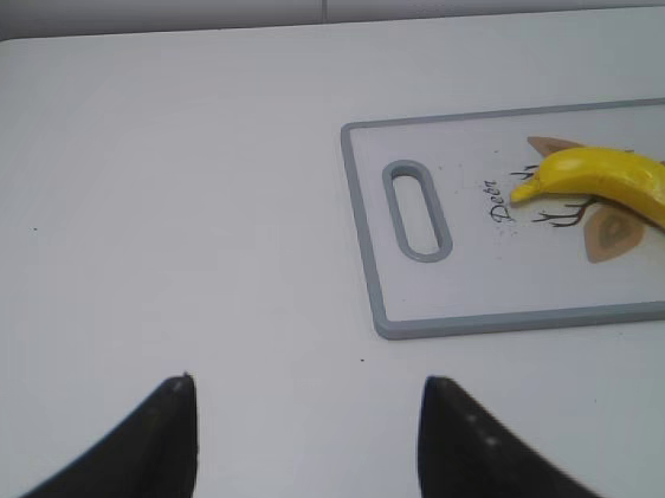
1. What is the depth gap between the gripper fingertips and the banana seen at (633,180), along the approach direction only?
32.2 centimetres from the fingertips.
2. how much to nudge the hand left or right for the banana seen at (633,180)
Looks like 24.1 centimetres right.
